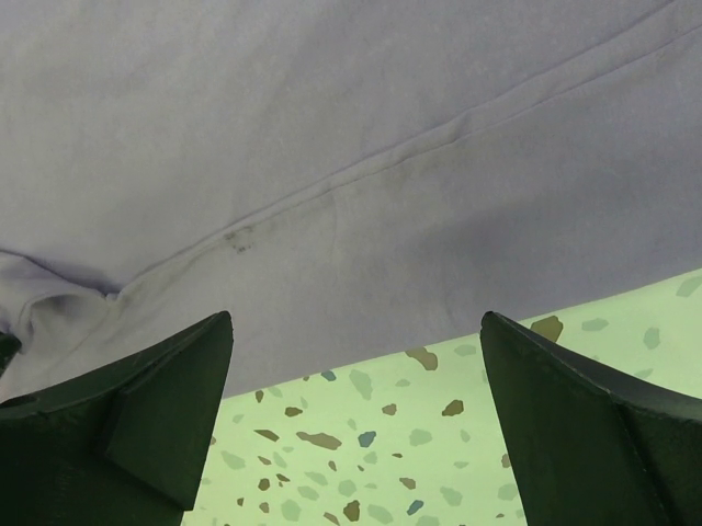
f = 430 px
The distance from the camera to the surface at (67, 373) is 33.7 centimetres.
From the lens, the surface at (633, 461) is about 6.6 centimetres away.
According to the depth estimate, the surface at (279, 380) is 27.8 centimetres from the camera.
